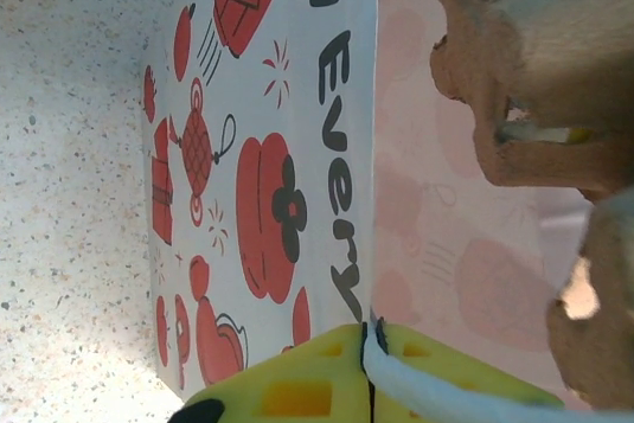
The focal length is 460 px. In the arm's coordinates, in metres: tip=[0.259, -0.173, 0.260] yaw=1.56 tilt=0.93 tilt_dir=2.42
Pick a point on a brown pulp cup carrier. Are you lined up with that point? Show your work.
Brown pulp cup carrier: at (580, 75)
Where the gripper would land, going straight down: (105, 293)
Gap right in the image ≈ 0.031 m
Gap up in the image ≈ 0.057 m
Image right, in the arm's axes = (cos(yaw), sin(yaw)) = (cos(1.56), sin(1.56)) = (0.011, 1.000)
Image up, in the arm's axes = (-sin(yaw), cos(yaw)) = (-1.000, 0.011)
Move = gap right × image right + gap up × image up = 0.031 × (0.011, 1.000) + 0.057 × (-1.000, 0.011) = (-0.057, 0.032) m
New position = tip + move = (0.259, -0.173) + (-0.057, 0.032) = (0.202, -0.141) m
Distance to move = √((-0.057)² + 0.032²) = 0.065 m
Lined up (within 0.02 m)? 0.065 ≥ 0.02, so no
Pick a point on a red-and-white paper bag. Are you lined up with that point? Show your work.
Red-and-white paper bag: at (258, 135)
Where the gripper would land, going straight down: (105, 293)
Gap right in the image ≈ 0.002 m
Gap up in the image ≈ 0.058 m
Image right, in the arm's axes = (cos(yaw), sin(yaw)) = (cos(1.56), sin(1.56)) = (0.011, 1.000)
Image up, in the arm's axes = (-sin(yaw), cos(yaw)) = (-1.000, 0.011)
Move = gap right × image right + gap up × image up = 0.002 × (0.011, 1.000) + 0.058 × (-1.000, 0.011) = (-0.058, 0.003) m
New position = tip + move = (0.259, -0.173) + (-0.058, 0.003) = (0.201, -0.170) m
Distance to move = √((-0.058)² + 0.003²) = 0.058 m
Lined up (within 0.02 m)? 0.058 ≥ 0.02, so no
